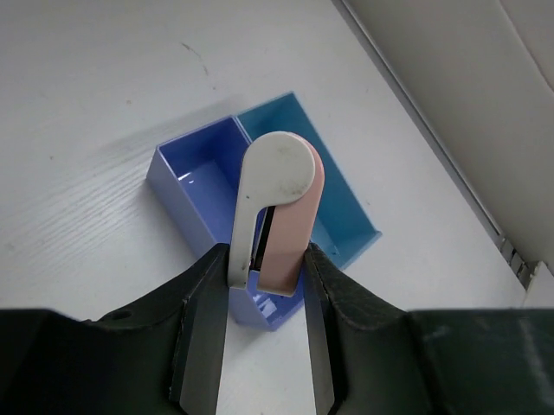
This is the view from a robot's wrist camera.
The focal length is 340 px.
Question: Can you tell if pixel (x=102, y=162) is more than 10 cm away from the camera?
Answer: Yes

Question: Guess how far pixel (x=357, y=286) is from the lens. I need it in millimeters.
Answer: Looks like 94 mm.

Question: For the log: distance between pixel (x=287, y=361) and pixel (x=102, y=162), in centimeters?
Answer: Roughly 25.7 cm.

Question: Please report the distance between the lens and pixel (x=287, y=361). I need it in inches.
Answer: That's 13.2 in.

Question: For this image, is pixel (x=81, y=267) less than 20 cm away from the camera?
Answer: No

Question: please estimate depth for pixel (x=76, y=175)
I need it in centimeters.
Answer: It's roughly 28.5 cm from the lens.

